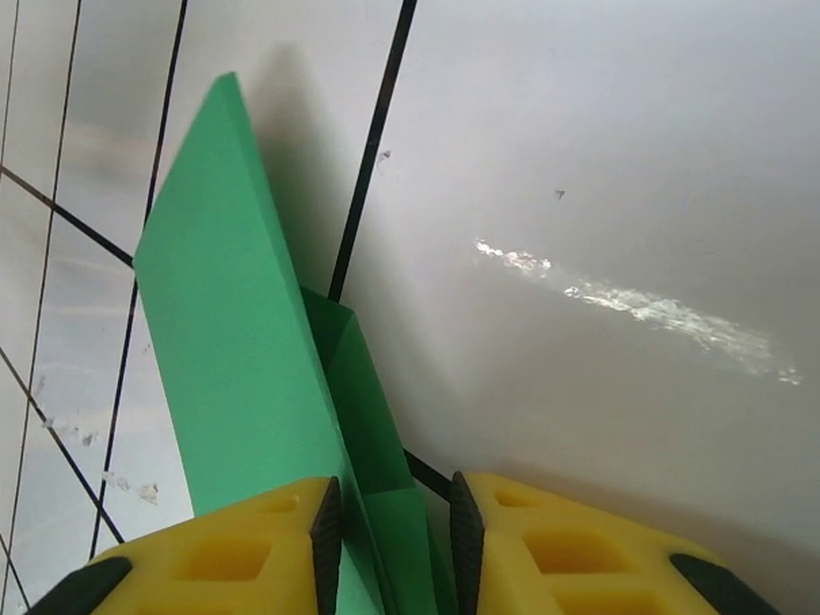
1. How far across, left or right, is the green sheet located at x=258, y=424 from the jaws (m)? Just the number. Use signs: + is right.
-0.031
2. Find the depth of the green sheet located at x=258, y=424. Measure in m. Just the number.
0.119
